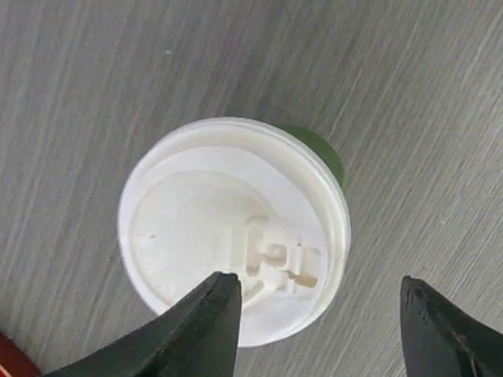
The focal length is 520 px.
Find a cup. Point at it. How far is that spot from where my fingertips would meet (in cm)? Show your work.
Where the fingertips would meet: pixel (318, 283), depth: about 14.9 cm
Cup: pixel (240, 197), depth: about 18.6 cm
Ahead = object depth - fingertip depth = 18.6 - 14.9 = 3.7 cm
Right of the fingertips: about -2.9 cm
Down from the fingertips: about -2.7 cm
Straight-line distance = sqrt(ahead^2 + right^2 + down^2) = sqrt(3.7^2 + (-2.9)^2 + (-2.7)^2) = 5.4 cm
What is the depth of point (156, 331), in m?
0.098
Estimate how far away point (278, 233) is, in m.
0.189
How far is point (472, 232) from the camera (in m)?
0.295
